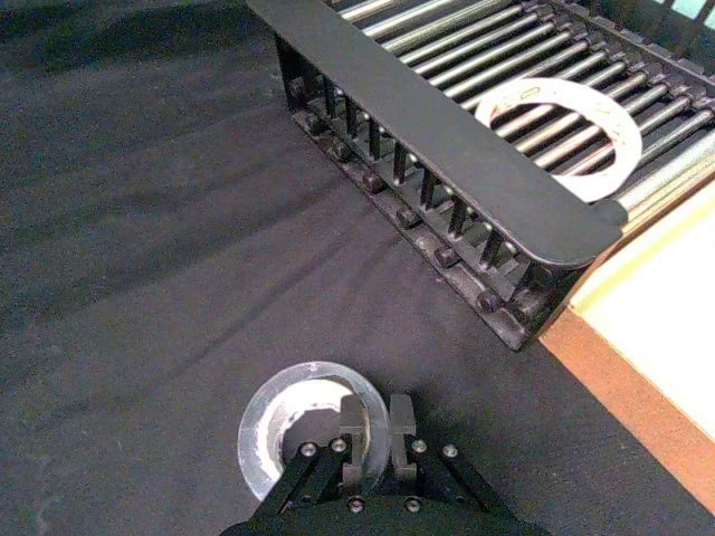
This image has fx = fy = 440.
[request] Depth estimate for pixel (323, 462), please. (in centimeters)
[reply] 15 cm
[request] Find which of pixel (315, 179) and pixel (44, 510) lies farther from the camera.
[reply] Pixel (315, 179)
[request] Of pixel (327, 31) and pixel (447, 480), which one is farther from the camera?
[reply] Pixel (327, 31)
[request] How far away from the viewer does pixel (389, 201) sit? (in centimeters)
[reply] 25 cm
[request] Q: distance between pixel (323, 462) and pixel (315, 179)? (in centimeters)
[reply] 17 cm
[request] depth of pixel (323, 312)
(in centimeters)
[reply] 22 cm
